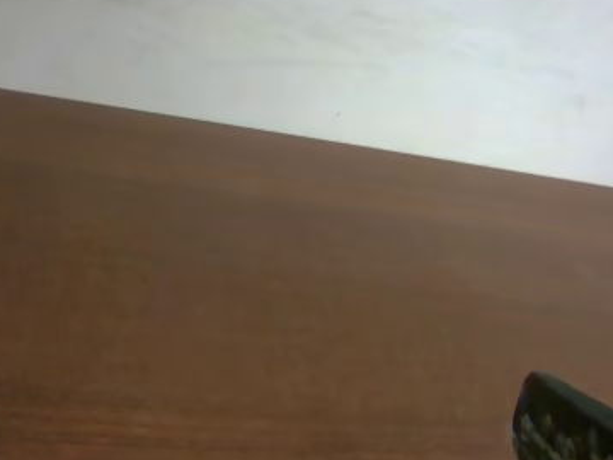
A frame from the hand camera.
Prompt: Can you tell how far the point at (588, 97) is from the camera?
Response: 642 mm

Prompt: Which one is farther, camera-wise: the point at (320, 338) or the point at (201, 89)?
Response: the point at (201, 89)

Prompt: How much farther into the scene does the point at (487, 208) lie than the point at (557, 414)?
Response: 491 mm

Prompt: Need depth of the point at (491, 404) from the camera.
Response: 352 mm

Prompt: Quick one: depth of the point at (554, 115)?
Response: 650 mm

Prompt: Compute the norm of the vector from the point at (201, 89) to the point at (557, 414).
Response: 556 mm

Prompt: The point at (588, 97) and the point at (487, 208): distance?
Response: 194 mm

